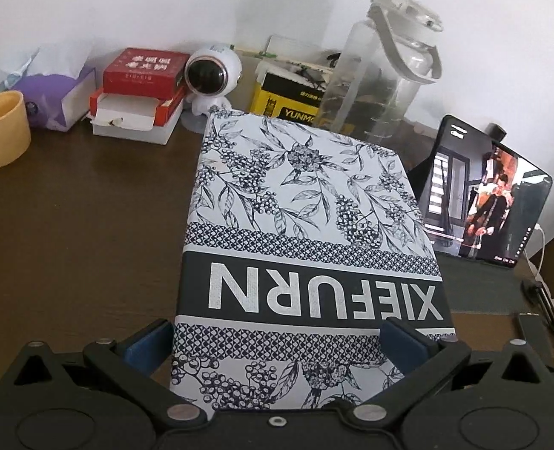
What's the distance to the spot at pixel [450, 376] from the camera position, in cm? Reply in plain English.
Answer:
The image puts the spot at pixel [450, 376] at a depth of 7.0 centimeters.
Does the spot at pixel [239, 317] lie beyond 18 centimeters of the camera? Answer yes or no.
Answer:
No
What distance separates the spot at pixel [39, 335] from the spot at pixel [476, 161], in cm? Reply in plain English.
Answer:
The vector from the spot at pixel [39, 335] to the spot at pixel [476, 161] has a length of 53.0 centimeters.
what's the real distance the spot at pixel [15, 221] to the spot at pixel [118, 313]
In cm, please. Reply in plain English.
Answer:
Going straight from the spot at pixel [15, 221] to the spot at pixel [118, 313] covers 17.5 centimeters.
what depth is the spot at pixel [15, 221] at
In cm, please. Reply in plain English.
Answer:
The range from the camera to the spot at pixel [15, 221] is 26.8 centimeters.
